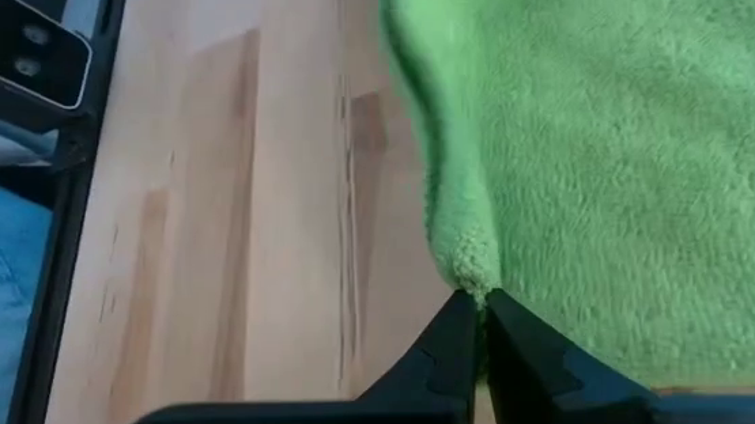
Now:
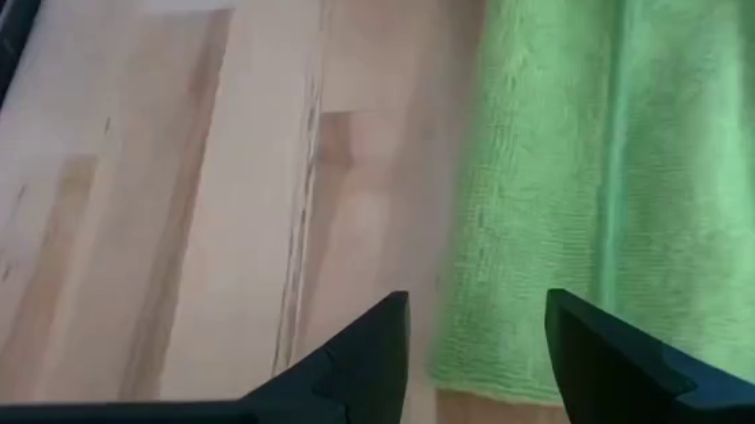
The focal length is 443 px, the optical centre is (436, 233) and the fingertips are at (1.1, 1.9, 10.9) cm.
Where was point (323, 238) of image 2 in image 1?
[369, 221]
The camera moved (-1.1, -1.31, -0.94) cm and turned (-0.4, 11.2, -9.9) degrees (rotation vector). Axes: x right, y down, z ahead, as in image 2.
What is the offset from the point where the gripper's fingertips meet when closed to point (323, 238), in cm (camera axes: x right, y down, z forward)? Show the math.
In image 1: (369, 221)
Lens distortion: small
With the camera's turn undone = (369, 221) rotated by (0.4, -11.2, 9.9) degrees = (280, 198)
Disparity in x = 280 - 323 = -43 px
Pixels from centre = 280 - 436 = -156 px
Depth = (focal length * move right - pixels from centre * move ahead) / disparity = (443 * (-1.1) - (-156) * (-0.94)) / (-43) = (-487.3 - 146.64) / (-43) = -633.94 / (-43) = 14.7 cm
Right of the camera = (x - centre x) * depth / focal length = (323 - 436) * 14.7 / 443 = -3.7 cm
Down from the camera = (y - centre y) * depth / focal length = (238 - 233) * 14.7 / 443 = 0.2 cm
Offset = (right, down, depth) - fingertips = (-3.7, 0.2, 14.7) - (1.1, 1.9, 10.9) = (-4.8, -1.7, 3.8) cm
Is that point where the fingertips would close? no
